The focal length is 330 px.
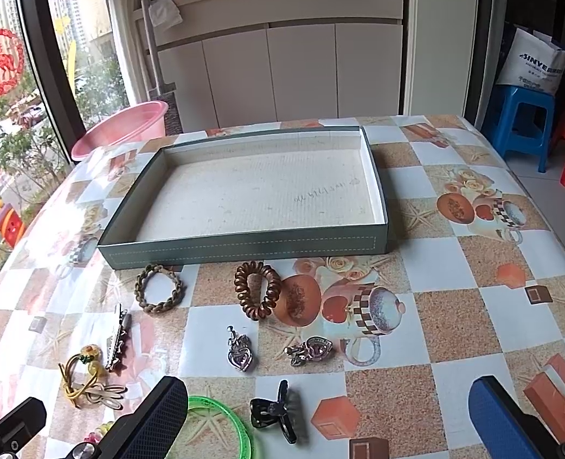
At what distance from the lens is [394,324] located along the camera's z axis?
0.782 feet

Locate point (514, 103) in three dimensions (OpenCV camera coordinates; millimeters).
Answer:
(1042, -651, 1208)

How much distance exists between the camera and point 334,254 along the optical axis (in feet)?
0.981

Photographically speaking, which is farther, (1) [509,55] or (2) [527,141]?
(2) [527,141]

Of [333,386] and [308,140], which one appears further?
[308,140]

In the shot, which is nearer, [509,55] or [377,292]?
[377,292]

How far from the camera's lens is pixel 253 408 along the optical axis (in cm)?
18.6

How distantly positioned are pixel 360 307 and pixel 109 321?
232 millimetres

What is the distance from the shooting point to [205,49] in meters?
1.329

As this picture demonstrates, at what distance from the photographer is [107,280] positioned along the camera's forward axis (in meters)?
0.324

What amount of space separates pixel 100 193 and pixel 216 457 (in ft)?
1.391

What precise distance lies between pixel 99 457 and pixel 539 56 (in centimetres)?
169.9

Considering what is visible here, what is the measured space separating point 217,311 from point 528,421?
0.807 feet

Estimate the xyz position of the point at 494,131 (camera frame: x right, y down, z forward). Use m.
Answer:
(1.020, -0.537, 1.369)

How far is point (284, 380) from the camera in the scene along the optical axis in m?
0.208

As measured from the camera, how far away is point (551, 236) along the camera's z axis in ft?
0.911

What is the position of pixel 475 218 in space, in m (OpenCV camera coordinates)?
(0.205, -0.019, 0.316)

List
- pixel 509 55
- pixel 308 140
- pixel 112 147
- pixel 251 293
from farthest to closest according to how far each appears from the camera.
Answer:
pixel 509 55 > pixel 112 147 > pixel 308 140 > pixel 251 293

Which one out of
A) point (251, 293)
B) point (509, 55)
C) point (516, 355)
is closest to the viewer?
point (516, 355)

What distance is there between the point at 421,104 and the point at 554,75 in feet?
2.264

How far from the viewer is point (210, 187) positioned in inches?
16.40

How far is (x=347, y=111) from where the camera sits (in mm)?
1509

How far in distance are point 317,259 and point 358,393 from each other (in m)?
0.132
